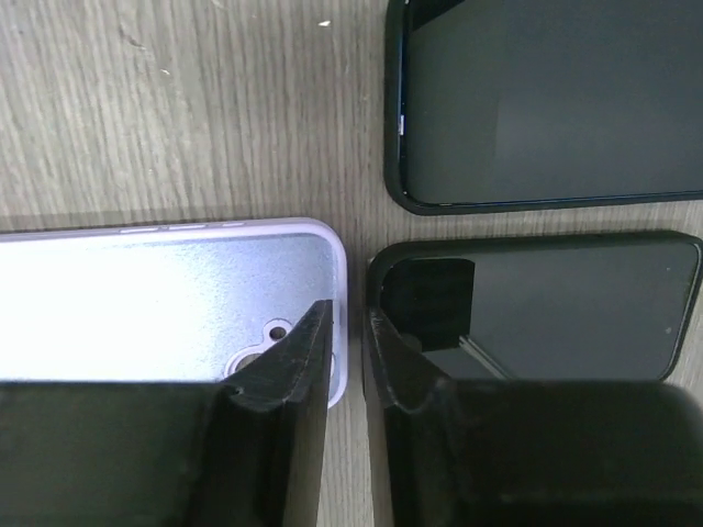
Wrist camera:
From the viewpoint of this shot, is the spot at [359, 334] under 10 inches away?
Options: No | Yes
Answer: Yes
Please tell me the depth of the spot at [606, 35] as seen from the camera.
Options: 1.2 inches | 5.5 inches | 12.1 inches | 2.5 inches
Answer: 5.5 inches
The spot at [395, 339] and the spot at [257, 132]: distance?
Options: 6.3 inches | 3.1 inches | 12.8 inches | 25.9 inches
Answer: 3.1 inches
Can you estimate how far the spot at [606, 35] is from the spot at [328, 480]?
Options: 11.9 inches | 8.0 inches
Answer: 8.0 inches
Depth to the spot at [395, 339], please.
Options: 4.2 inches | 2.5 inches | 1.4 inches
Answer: 4.2 inches
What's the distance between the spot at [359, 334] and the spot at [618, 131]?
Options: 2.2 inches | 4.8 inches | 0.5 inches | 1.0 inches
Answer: 4.8 inches
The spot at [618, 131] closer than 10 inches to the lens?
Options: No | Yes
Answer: Yes
